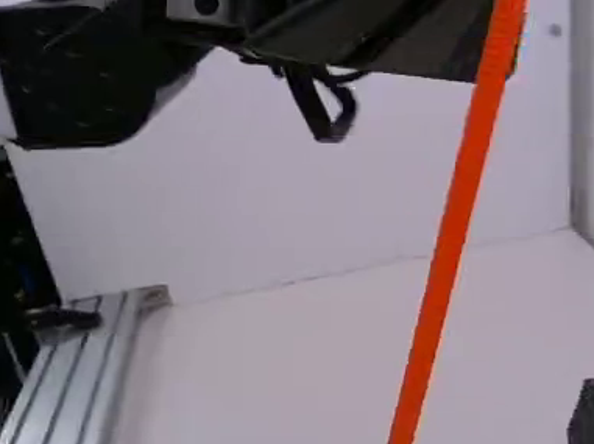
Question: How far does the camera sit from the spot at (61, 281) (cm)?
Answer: 89.2 centimeters

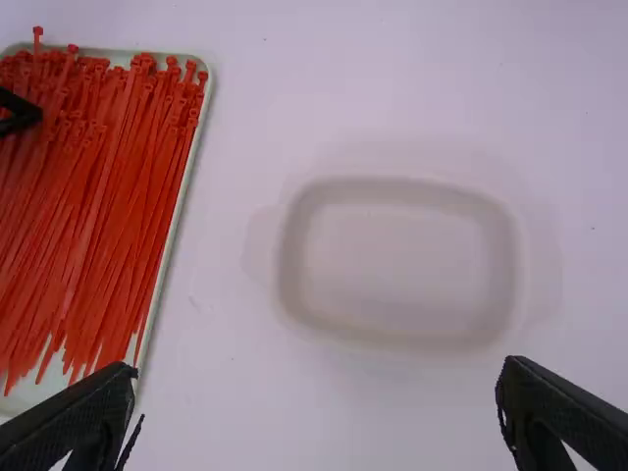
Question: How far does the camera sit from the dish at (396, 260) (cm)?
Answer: 33.1 centimeters

